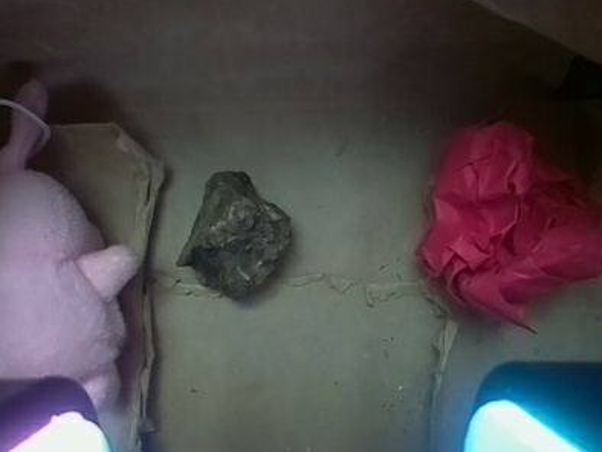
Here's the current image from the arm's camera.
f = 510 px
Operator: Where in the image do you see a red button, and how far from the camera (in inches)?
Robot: I can't spot any red button.
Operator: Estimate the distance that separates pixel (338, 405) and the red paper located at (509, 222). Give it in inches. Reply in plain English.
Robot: Pixel (338, 405) and the red paper located at (509, 222) are 3.6 inches apart.
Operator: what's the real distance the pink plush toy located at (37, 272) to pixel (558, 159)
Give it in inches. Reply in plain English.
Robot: The actual distance between the pink plush toy located at (37, 272) and pixel (558, 159) is close to 6.9 inches.
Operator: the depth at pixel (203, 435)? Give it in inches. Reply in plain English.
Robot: In camera coordinates, pixel (203, 435) has a depth of 7.0 inches.
